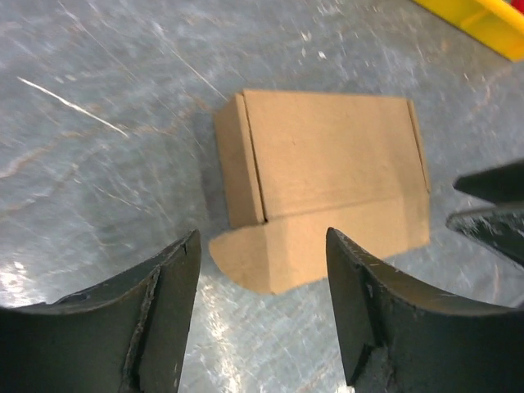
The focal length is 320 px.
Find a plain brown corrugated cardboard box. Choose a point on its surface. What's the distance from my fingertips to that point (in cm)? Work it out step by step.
Where the fingertips would meet: at (261, 239), depth: about 14.9 cm
Plain brown corrugated cardboard box: at (313, 161), depth: about 23.7 cm
Ahead = object depth - fingertip depth = 23.7 - 14.9 = 8.8 cm
Right of the fingertips: about 3.7 cm
Down from the fingertips: about -4.6 cm
Straight-line distance = sqrt(ahead^2 + right^2 + down^2) = sqrt(8.8^2 + 3.7^2 + (-4.6)^2) = 10.6 cm
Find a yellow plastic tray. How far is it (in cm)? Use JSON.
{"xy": [490, 20], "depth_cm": 43.4}
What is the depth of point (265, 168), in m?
0.22
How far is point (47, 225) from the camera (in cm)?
19.7
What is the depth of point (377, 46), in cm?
37.0
